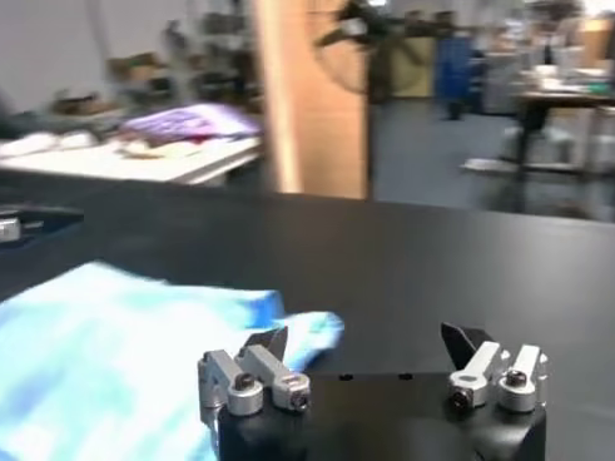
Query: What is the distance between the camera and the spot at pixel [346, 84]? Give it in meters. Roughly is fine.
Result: Approximately 1.67 m.
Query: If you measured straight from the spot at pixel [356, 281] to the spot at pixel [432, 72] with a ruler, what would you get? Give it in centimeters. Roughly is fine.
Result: Approximately 696 cm.
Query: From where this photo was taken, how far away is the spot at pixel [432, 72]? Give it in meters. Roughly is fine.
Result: Approximately 6.57 m.
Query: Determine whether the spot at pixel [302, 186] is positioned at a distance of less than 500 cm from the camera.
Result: Yes.
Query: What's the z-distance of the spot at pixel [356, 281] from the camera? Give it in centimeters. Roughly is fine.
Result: Approximately 44 cm.
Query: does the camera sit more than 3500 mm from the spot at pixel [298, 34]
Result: No.
